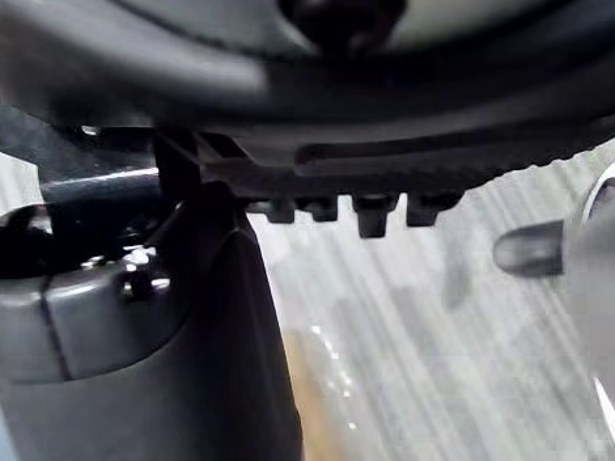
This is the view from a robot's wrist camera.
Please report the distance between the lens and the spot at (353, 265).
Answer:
66.9 centimeters
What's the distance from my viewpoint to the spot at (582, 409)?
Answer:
55.4 centimeters
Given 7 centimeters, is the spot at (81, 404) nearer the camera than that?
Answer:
yes
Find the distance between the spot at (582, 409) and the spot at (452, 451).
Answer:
20.3 centimeters
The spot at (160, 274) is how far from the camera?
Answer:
5.4 centimeters
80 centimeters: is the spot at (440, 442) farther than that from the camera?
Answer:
no
